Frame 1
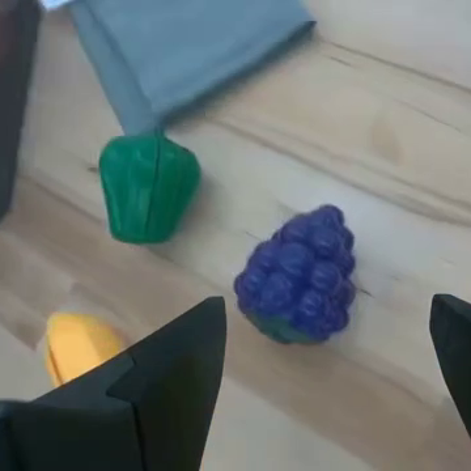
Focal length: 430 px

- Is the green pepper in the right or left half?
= left
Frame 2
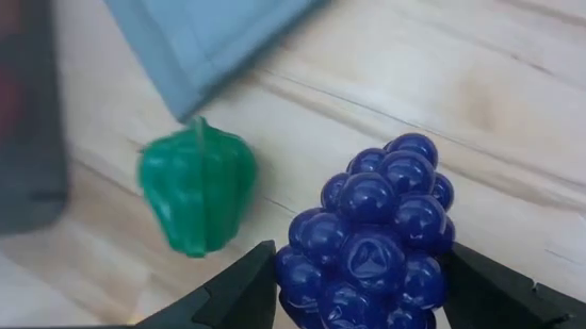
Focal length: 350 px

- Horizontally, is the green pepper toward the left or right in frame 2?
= left
